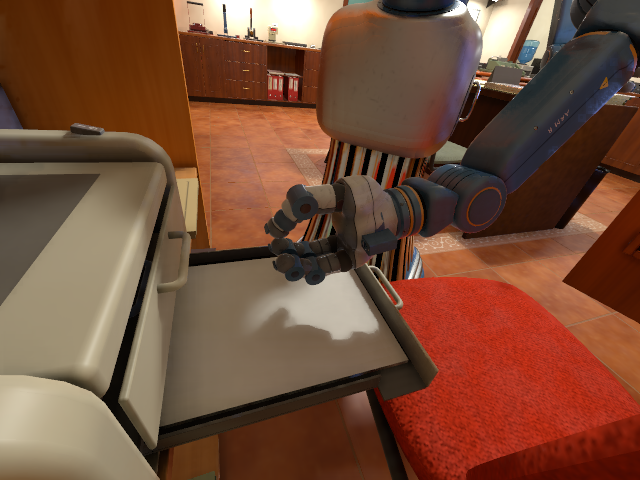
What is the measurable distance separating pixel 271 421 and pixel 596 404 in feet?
2.24

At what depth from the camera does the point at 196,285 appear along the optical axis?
0.37 meters

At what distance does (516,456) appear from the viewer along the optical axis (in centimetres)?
17.4

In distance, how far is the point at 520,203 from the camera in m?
1.59

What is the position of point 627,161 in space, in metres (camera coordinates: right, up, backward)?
(3.403, 0.869, -3.039)

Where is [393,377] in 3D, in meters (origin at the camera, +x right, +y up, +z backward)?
(0.081, -0.151, -0.302)

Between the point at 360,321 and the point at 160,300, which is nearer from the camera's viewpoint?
the point at 160,300

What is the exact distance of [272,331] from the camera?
326 mm

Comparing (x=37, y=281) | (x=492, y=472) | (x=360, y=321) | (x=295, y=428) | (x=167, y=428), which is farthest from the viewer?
(x=295, y=428)

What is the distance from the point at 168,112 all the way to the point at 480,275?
144.3 cm

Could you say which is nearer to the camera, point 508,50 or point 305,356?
point 305,356

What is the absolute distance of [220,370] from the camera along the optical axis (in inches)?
11.07

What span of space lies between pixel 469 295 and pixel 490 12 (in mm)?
6696

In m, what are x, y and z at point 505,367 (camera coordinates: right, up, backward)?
(0.286, -0.196, -0.423)

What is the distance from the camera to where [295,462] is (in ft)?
2.22

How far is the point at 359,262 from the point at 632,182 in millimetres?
4383

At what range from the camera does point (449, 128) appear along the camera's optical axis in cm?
61.3

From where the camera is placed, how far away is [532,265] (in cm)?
148.9

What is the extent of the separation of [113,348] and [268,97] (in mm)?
4629

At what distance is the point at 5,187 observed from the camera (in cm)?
25.0

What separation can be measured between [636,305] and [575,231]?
167.2 centimetres

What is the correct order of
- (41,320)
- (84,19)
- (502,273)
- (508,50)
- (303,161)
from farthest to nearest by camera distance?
(508,50) > (303,161) > (502,273) > (84,19) > (41,320)

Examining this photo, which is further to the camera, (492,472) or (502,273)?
(502,273)
